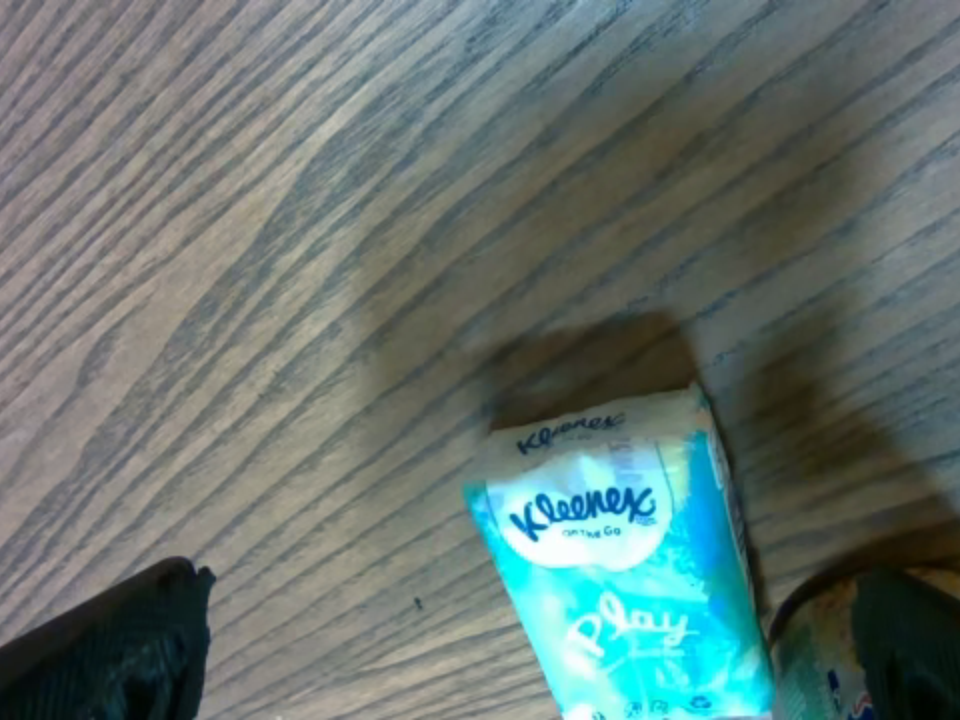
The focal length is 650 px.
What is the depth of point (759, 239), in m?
0.131
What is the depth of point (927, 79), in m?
0.116
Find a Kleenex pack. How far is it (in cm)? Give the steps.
Position in the image: (599, 497)
Endpoints: (513, 600), (742, 544)
Span in the image = sqrt((742 - 513)**2 + (600 - 544)**2) = 236 px
Physical span ~ 5.0 cm
Distance from the camera = focal length * physical span / span in the image = 650 * 5.0 / 236 = 13.8 cm
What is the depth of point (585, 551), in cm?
13.2
